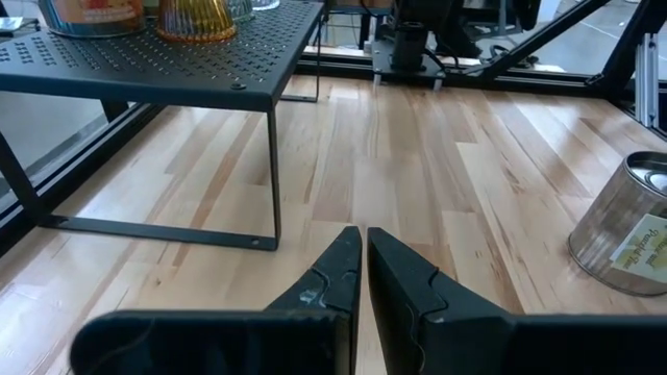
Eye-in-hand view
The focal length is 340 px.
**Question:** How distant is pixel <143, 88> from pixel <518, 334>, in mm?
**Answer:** 235 millimeters

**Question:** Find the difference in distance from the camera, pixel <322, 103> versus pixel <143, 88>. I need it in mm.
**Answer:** 321 millimeters

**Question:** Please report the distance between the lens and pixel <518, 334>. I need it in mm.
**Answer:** 35 millimeters

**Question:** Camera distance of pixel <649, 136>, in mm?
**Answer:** 499 millimeters

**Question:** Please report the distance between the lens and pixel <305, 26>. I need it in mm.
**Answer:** 340 millimeters

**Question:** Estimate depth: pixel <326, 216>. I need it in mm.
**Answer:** 325 millimeters

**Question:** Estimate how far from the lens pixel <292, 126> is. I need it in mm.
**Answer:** 464 millimeters

